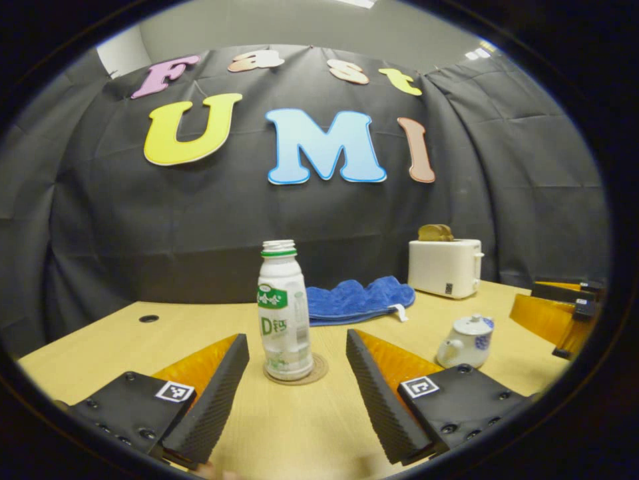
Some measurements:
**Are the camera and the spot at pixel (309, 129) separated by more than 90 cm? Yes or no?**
No

